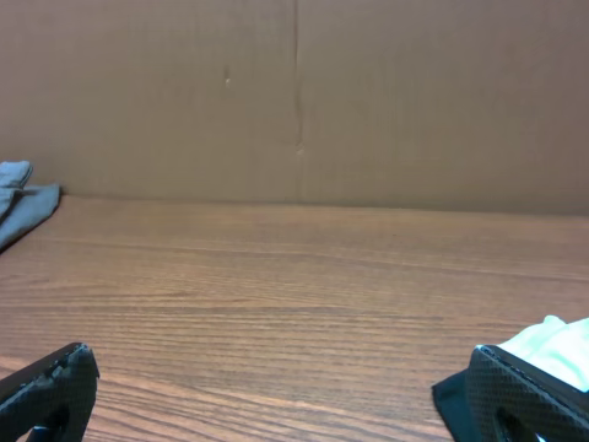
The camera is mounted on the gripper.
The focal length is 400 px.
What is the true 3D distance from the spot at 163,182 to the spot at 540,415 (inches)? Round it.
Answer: Roughly 26 in in a straight line.
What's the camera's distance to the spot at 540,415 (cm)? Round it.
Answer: The depth is 7 cm.
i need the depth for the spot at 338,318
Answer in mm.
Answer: 395 mm, roughly.
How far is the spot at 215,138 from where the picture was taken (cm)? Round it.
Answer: It's 62 cm away.
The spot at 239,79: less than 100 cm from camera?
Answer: Yep.
